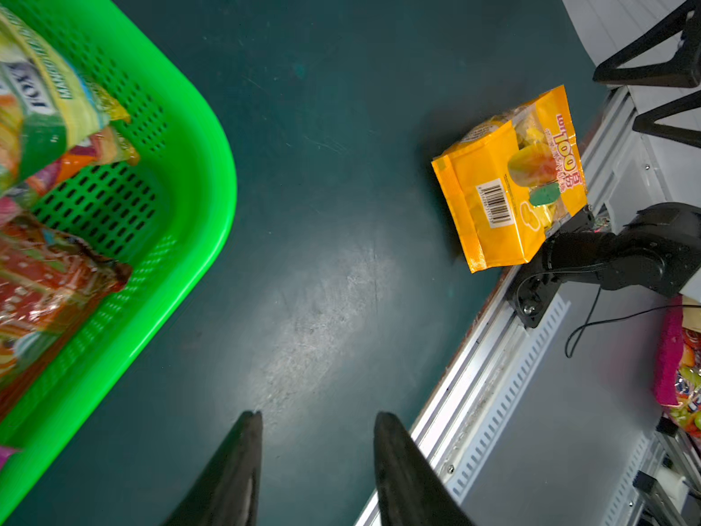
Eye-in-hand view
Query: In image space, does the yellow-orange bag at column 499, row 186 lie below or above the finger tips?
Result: above
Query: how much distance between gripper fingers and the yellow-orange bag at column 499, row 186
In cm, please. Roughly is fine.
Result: approximately 29 cm
